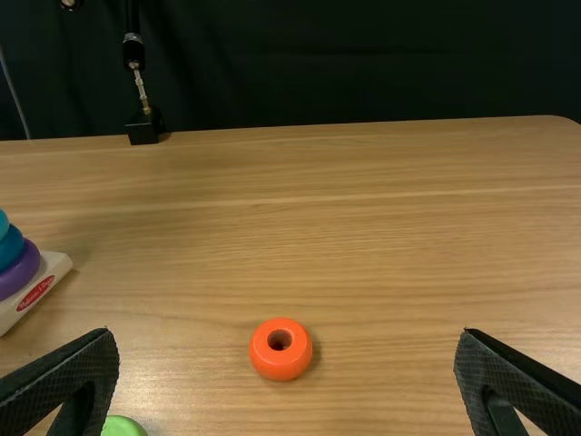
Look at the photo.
- What's the depth to pixel x=72, y=15? (Unit: inches)
= 23.8
- If you measured straight from pixel x=109, y=172 to pixel x=116, y=146 with a ruler, what would you get? (Unit: inches)
= 3.6
- distance from camera to pixel x=116, y=146? (Unit: inches)
= 22.5
